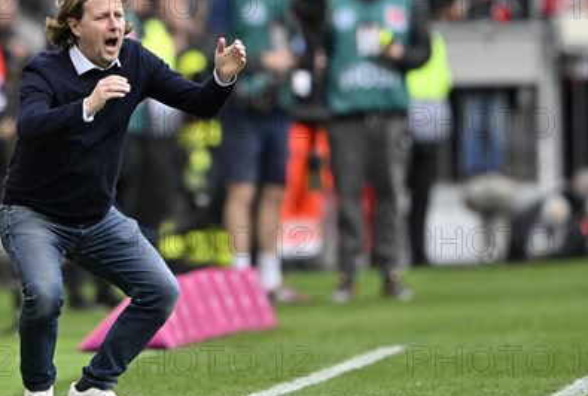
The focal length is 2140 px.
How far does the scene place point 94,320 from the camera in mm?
14491

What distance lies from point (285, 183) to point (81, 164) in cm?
713

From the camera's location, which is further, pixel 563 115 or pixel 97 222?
pixel 563 115

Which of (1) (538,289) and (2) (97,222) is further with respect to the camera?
(1) (538,289)

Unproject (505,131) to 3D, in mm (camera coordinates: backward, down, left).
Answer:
(-20737, -642, -2046)

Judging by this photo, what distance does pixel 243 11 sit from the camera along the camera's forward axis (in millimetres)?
15532

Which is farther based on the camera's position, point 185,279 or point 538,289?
point 538,289

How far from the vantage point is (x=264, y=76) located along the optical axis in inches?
615

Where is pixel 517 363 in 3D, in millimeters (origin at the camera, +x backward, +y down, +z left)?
(-10645, 823, -1108)

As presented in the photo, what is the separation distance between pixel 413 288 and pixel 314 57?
7.17 ft

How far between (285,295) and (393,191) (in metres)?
1.15

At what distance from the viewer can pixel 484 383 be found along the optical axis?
9.79 meters

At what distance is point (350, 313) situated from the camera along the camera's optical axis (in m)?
14.5

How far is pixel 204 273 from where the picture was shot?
1330 centimetres

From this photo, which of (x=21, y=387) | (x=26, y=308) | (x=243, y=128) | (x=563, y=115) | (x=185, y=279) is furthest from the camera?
(x=563, y=115)

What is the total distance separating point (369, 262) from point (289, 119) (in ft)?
13.7

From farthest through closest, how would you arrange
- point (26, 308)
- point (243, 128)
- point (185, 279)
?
point (243, 128)
point (185, 279)
point (26, 308)

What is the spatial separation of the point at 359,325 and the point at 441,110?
245 inches

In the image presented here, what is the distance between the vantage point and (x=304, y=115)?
1588 cm

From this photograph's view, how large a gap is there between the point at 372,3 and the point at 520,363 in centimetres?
577

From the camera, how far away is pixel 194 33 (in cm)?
1716

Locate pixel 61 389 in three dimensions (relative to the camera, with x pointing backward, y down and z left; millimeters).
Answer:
(-10082, 902, 1095)

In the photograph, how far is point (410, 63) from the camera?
15482 millimetres
